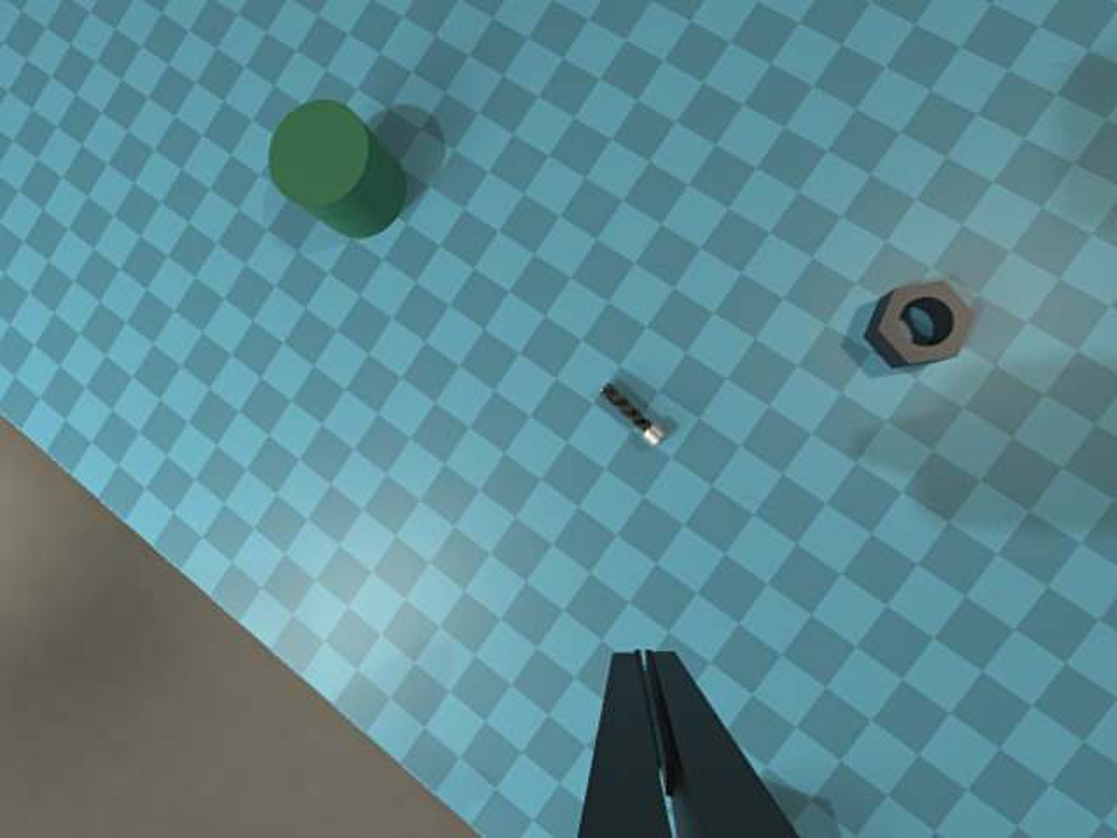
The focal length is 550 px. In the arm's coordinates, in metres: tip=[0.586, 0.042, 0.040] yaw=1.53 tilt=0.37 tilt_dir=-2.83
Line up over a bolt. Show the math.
Bolt: pixel (634, 416)
Where the gripper would land: (647, 548)
Offset right in the image ≈ -0.003 m
Offset up in the image ≈ 0.050 m
Image right, in the arm's axes = (cos(yaw), sin(yaw)) = (cos(1.53), sin(1.53)) = (0.041, 0.999)
Image up, in the arm's axes = (-sin(yaw), cos(yaw)) = (-0.999, 0.041)
Move = offset right · image right + offset up · image up = -0.003 · (0.041, 0.999) + 0.050 · (-0.999, 0.041) = (-0.050, -0.001) m
New position = tip + move = (0.586, 0.042) + (-0.050, -0.001) = (0.536, 0.041) m
Distance to move = √((-0.050)² + (-0.001)²) = 0.050 m
Lined up to begin with (within 0.02 m)? 0.050 ≥ 0.02, so no
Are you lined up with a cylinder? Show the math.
Cylinder: pixel (337, 170)
Where the gripper would land: (647, 548)
Offset right in the image ≈ -0.105 m
Offset up in the image ≈ 0.142 m
Image right, in the arm's axes = (cos(yaw), sin(yaw)) = (cos(1.53), sin(1.53)) = (0.041, 0.999)
Image up, in the arm's axes = (-sin(yaw), cos(yaw)) = (-0.999, 0.041)
Move = offset right · image right + offset up · image up = -0.105 · (0.041, 0.999) + 0.142 · (-0.999, 0.041) = (-0.146, -0.099) m
New position = tip + move = (0.586, 0.042) + (-0.146, -0.099) = (0.440, -0.057) m
Distance to move = √((-0.146)² + (-0.099)²) = 0.176 m
Lined up (within 0.02 m)? 0.176 ≥ 0.02, so no
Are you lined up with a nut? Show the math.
Nut: pixel (939, 313)
Where the gripper would land: (647, 548)
Offset right in the image ≈ 0.102 m
Offset up in the image ≈ 0.080 m
Image right, in the arm's axes = (cos(yaw), sin(yaw)) = (cos(1.53), sin(1.53)) = (0.041, 0.999)
Image up, in the arm's axes = (-sin(yaw), cos(yaw)) = (-0.999, 0.041)
Move = offset right · image right + offset up · image up = 0.102 · (0.041, 0.999) + 0.080 · (-0.999, 0.041) = (-0.076, 0.105) m
New position = tip + move = (0.586, 0.042) + (-0.076, 0.105) = (0.510, 0.147) m
Distance to move = √((-0.076)² + 0.105²) = 0.130 m
Lined up (within 0.02 m)? 0.130 ≥ 0.02, so no
